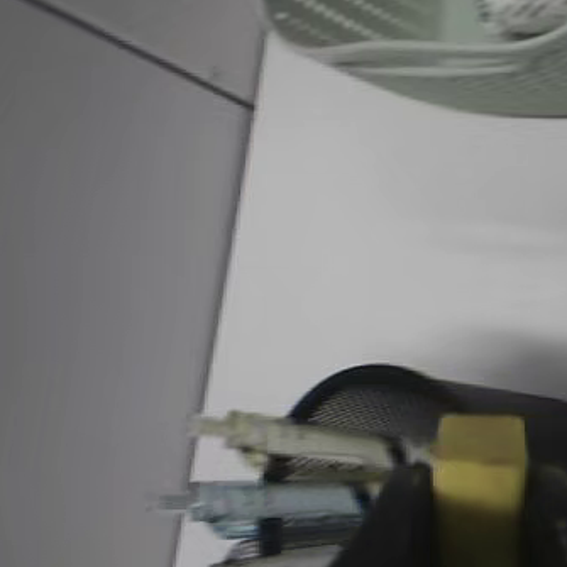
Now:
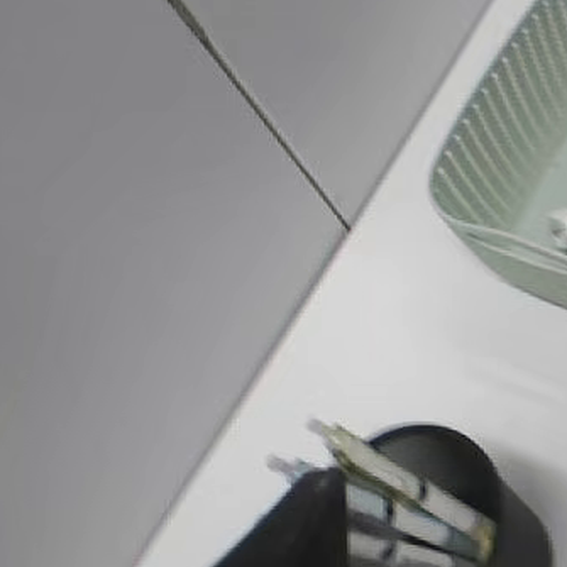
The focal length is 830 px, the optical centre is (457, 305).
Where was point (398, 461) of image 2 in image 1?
[347, 428]
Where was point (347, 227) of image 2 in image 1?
[249, 106]
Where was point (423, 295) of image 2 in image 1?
[357, 163]
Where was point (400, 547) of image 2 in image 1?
hidden
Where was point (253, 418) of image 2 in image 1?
[218, 384]
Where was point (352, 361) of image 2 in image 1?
[302, 277]
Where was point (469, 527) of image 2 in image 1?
hidden
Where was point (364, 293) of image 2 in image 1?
[290, 186]
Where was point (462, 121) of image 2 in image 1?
out of view
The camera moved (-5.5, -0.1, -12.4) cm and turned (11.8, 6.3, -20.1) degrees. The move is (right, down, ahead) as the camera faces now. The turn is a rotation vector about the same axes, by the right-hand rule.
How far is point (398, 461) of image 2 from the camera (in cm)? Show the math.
In image 1: (347, 428)
Lens distortion: small
With the camera's turn undone = (347, 428) rotated by (-11.8, -6.3, 20.1) degrees = (176, 546)
Parallax in x = 176 - 398 = -222 px
Pixels from centre = 176 - 457 = -281 px
Depth = (focal length * move right - pixels from centre * move ahead) / parallax = (830 * (-5.5) - (-281) * (-12.4)) / (-222) = (-4565 - 3484.4) / (-222) = -8049.4 / (-222) = 36.3 cm
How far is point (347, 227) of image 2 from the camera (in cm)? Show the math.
In image 1: (249, 106)
Lens distortion: small
With the camera's turn undone = (249, 106) rotated by (-11.8, -6.3, 20.1) degrees = (212, 200)
Parallax in x = 212 - 347 = -135 px
Pixels from centre = 212 - 457 = -245 px
Depth = (focal length * move right - pixels from centre * move ahead) / parallax = (830 * (-5.5) - (-245) * (-12.4)) / (-135) = (-4565 - 3038) / (-135) = -7603 / (-135) = 56.3 cm
